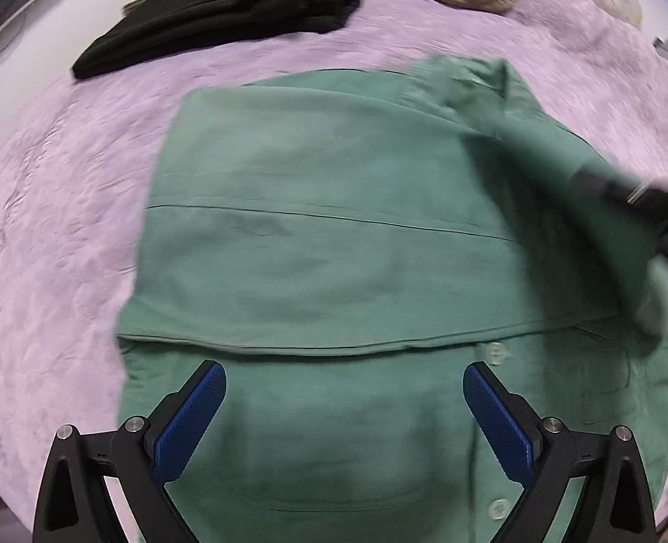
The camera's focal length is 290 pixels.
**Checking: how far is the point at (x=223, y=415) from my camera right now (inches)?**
Around 5.2 inches

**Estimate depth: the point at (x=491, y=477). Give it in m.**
Around 0.123 metres

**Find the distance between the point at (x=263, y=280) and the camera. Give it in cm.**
Around 16.2 centimetres

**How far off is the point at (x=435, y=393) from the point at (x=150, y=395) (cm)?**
Around 16.6 centimetres

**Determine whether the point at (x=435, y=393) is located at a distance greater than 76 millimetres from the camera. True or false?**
True

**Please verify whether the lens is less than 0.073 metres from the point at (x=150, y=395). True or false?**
False

